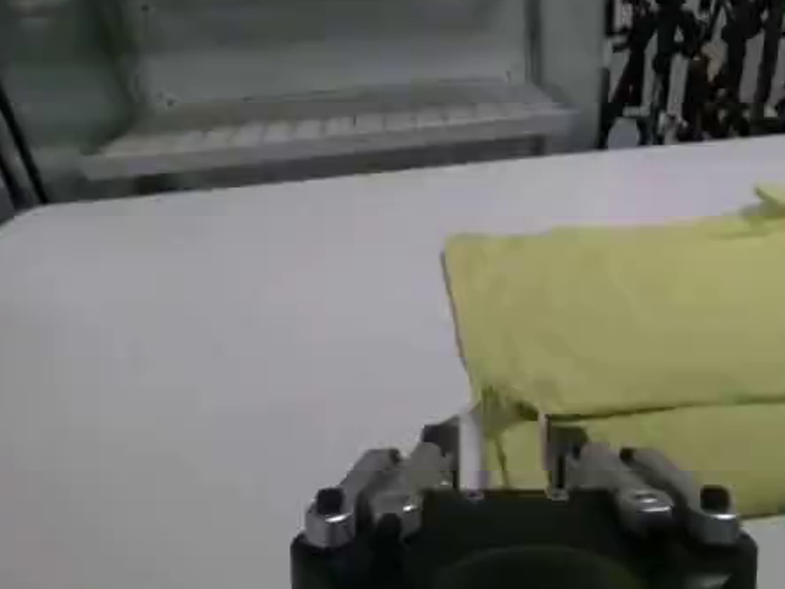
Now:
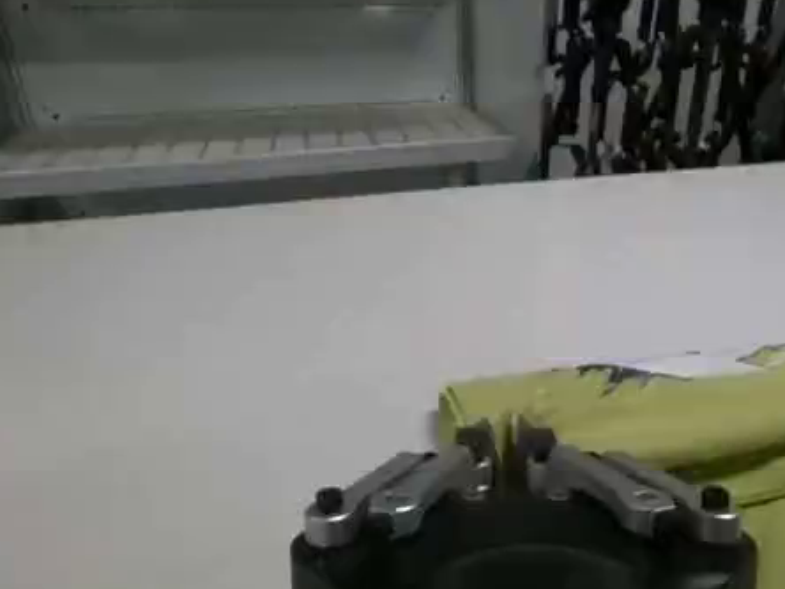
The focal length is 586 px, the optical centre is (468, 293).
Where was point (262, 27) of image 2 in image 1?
[344, 14]
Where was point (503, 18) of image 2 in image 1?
out of view
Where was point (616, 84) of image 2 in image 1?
[677, 55]
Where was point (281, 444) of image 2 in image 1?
[371, 348]
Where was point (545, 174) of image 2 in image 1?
[603, 145]
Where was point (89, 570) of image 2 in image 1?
[249, 415]
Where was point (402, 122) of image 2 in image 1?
[471, 99]
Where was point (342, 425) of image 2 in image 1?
[414, 336]
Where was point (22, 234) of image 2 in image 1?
[165, 202]
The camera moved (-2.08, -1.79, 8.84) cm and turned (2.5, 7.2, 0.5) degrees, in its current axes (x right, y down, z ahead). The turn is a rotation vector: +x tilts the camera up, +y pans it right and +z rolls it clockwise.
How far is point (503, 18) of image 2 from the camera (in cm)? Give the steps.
Same point in image 1: out of view, so can't triangulate
Depth ≈ 103.0 cm
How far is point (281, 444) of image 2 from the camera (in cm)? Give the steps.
Same point in image 1: (371, 348)
Lens distortion: small
Without the rotation = (371, 348) rotated by (-2.5, -7.2, -0.5) degrees = (293, 377)
Parallax in y = 377 − 444 = -67 px
Pixels from centre = 377 − 293 = 84 px
Depth = (focal length × move down − pixels from centre × move ahead) ÷ parallax = (586 × (-1.79) − 84 × 8.84) ÷ (-67) = (-1048.94 − 742.56) ÷ (-67) = -1791.5 ÷ (-67) = 26.7 cm
